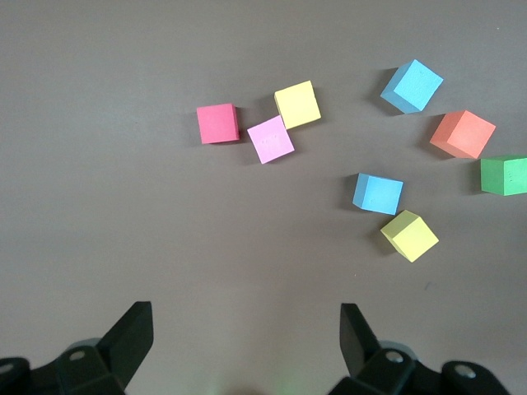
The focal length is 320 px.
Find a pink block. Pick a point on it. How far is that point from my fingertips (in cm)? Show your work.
Where the fingertips would meet: at (246, 321), depth: about 16.4 cm
Pink block: at (269, 136), depth: about 53.3 cm
Ahead = object depth - fingertip depth = 53.3 - 16.4 = 36.9 cm
Right of the fingertips: about 1.6 cm
Down from the fingertips: about -17.0 cm
Distance = sqrt(ahead^2 + right^2 + down^2) = sqrt(36.9^2 + 1.6^2 + (-17.0)^2) = 40.7 cm
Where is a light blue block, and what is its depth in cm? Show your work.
Position in the image: (414, 82)
Edges: (394, 75), (429, 100)
Span in the image = sqrt((429 - 394)^2 + (100 - 75)^2) = 43 px
Real span: about 7.2 cm
Depth = focal length * real span / span in the image = 320 * 7.2 / 43 = 53.6 cm
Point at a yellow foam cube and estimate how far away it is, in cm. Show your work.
Position in the image: (407, 230)
Edges: (395, 247), (424, 223)
Span in the image = sqrt((424 - 395)^2 + (247 - 223)^2) = 38 px
Real span: about 6.6 cm
Depth = focal length * real span / span in the image = 320 * 6.6 / 38 = 55.6 cm
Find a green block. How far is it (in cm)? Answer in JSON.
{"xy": [504, 173], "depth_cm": 54.8}
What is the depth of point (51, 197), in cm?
60.8
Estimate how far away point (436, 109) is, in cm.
58.5
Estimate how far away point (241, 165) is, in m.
0.60
